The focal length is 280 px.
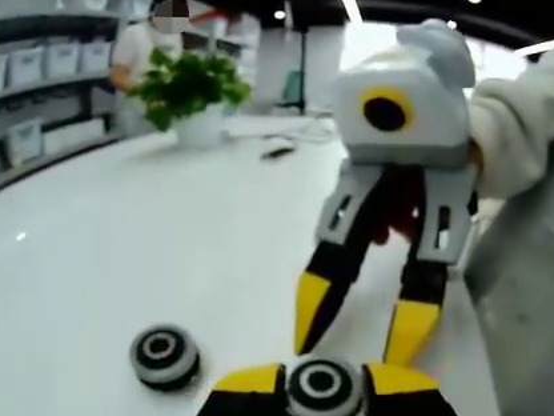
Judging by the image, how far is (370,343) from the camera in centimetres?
15.8

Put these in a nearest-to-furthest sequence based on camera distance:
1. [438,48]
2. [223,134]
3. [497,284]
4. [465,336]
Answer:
[438,48] → [465,336] → [497,284] → [223,134]

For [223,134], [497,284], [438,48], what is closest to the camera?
[438,48]

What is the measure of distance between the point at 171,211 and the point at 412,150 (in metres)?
0.314

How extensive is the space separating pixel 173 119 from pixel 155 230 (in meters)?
0.521

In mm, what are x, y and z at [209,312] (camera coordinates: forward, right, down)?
(191, -50, 74)

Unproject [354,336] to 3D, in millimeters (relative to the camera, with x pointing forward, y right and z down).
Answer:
(164, 49, 83)

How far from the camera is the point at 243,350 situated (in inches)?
6.22

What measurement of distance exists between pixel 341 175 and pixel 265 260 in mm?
112

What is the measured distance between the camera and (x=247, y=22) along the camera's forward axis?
155.43 inches

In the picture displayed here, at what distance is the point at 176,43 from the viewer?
133.2 centimetres

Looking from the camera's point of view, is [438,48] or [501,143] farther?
[501,143]

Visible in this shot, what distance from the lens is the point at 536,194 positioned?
0.573 ft

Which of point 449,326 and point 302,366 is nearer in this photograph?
point 302,366

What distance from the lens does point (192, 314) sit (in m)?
0.189

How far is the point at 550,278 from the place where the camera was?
131 mm

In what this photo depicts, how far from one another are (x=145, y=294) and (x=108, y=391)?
0.095m

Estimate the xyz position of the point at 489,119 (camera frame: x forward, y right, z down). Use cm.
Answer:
(16.7, 16.1, -7.4)

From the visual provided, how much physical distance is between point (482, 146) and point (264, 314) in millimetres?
202

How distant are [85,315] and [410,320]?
231mm

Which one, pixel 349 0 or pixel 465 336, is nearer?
pixel 465 336

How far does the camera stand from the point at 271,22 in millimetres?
4596

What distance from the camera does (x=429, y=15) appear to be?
3.632 metres
